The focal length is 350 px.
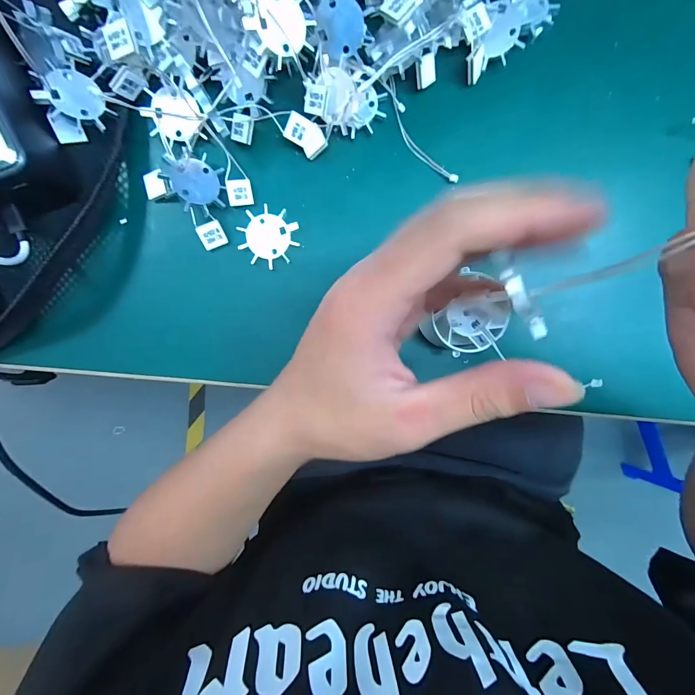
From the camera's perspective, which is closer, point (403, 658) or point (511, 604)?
point (403, 658)

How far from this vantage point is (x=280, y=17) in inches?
7.63

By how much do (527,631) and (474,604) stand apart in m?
0.03

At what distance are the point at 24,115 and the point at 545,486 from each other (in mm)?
555

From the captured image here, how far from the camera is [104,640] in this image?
20.4cm

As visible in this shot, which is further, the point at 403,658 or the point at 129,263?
the point at 129,263

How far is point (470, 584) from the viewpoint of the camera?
0.26m

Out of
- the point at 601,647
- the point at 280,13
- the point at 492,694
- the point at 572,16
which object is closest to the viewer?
the point at 492,694

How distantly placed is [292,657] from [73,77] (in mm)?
355

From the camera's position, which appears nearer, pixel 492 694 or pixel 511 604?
pixel 492 694

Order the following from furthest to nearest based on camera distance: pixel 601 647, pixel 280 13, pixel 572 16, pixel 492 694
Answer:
pixel 572 16 → pixel 601 647 → pixel 280 13 → pixel 492 694

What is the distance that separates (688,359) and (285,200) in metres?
0.23

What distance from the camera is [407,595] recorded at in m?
0.25

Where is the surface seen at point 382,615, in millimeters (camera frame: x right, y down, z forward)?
(23, 176, 231)

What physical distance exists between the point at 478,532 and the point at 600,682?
11.5 cm

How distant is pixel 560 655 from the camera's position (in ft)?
0.69

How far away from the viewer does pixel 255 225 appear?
235 millimetres

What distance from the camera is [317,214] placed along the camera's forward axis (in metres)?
0.24

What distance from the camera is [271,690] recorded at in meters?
0.18

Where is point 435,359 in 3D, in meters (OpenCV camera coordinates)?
(0.064, 0.008, 0.255)

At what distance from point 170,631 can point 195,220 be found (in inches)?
10.06

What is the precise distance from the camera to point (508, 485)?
39.3cm

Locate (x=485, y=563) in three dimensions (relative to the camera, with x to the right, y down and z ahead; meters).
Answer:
(0.107, 0.168, 0.274)
